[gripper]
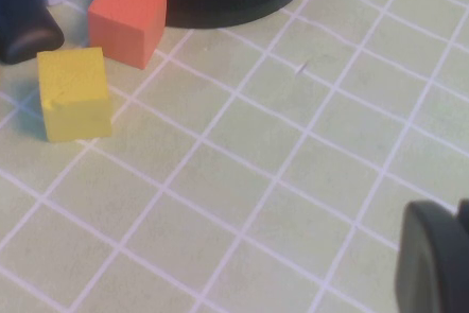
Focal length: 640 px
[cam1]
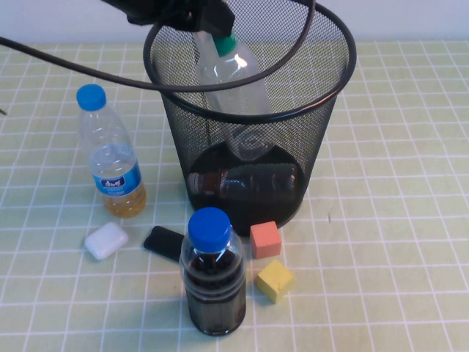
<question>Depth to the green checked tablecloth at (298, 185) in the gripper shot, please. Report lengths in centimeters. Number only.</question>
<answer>36.0</answer>
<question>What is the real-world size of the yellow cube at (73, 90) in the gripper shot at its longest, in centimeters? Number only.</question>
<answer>5.0</answer>
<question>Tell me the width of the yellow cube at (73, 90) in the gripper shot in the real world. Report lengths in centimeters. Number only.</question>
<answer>3.5</answer>
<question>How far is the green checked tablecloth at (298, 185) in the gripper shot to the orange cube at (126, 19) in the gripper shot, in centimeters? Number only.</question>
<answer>13.7</answer>
